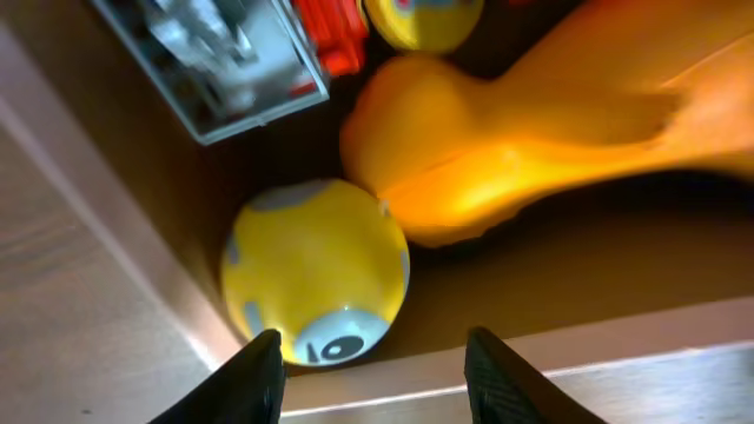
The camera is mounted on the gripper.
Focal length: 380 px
Viewed through the wrist-mounted camera, the yellow toy at (315, 259) is displaced vertically from the gripper's boresight by 1.3 cm up.
The depth of the yellow toy at (315, 259) is 10.8 cm.
